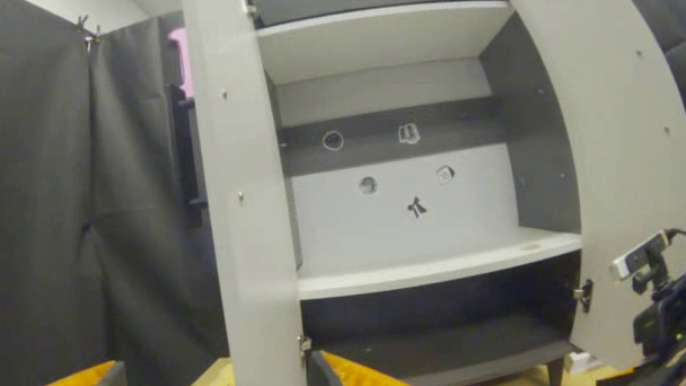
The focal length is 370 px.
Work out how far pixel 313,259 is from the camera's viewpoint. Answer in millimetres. 872
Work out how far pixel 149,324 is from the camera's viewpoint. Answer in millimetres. 845
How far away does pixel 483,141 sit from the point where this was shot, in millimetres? 874
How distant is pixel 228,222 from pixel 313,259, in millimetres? 602
